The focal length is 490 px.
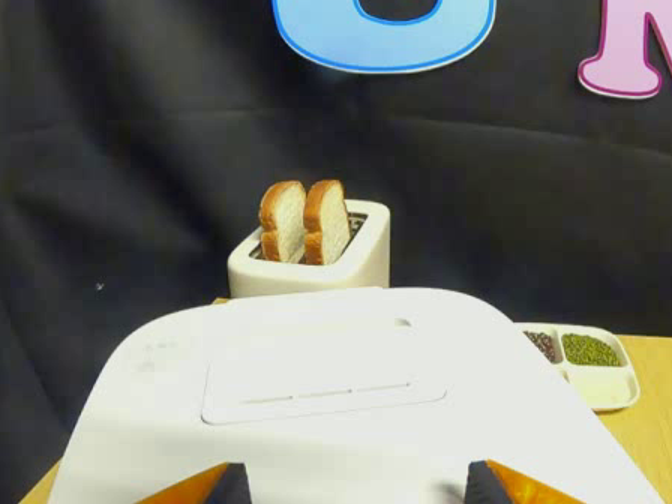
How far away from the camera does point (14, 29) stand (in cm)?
55.2

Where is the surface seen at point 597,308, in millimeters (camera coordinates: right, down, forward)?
(373, 85, 607)

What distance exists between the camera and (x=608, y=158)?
53.2 cm

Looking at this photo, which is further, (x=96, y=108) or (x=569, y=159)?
(x=96, y=108)

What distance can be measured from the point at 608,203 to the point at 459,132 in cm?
22.3

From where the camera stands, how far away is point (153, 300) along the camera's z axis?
2.462ft

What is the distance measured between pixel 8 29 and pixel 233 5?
1.273ft

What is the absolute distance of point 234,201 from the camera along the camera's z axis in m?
0.648

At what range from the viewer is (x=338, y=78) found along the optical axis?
557 millimetres

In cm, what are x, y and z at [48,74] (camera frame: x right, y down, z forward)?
(-43.5, -31.6, 59.0)

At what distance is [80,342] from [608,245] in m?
0.866

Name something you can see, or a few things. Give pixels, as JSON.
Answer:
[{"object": "rice cooker", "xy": [347, 426]}]

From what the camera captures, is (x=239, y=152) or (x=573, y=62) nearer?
(x=573, y=62)

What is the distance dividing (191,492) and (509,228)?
553mm

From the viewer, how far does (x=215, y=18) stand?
0.548 meters

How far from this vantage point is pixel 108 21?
0.552 meters

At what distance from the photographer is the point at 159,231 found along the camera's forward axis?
698 mm

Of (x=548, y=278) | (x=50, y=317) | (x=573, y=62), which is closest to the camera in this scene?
(x=573, y=62)
